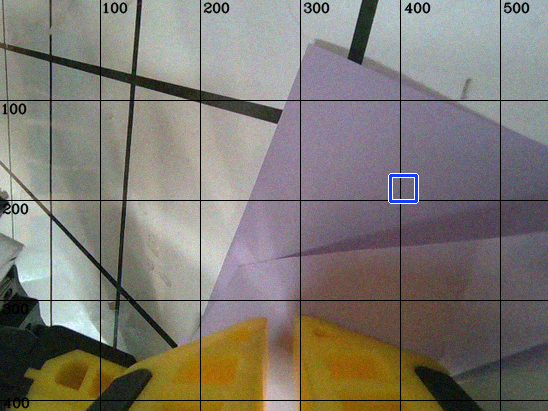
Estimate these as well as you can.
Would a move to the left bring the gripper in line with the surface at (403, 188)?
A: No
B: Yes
A: No

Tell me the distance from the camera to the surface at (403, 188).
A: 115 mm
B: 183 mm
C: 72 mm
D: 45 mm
C: 72 mm

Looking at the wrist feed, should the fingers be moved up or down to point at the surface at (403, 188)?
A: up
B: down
A: up

